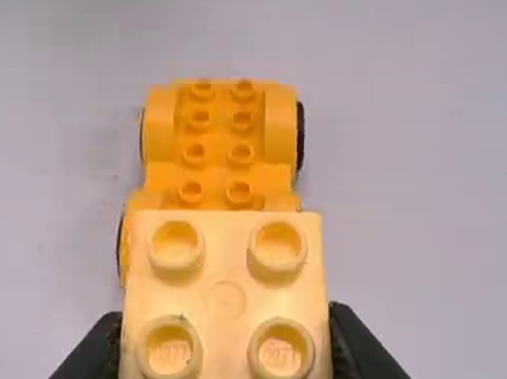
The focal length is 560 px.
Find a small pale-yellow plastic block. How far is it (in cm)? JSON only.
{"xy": [225, 366], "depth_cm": 7.9}
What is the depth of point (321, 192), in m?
0.211
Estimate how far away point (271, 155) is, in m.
0.192
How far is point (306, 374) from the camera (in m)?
0.077
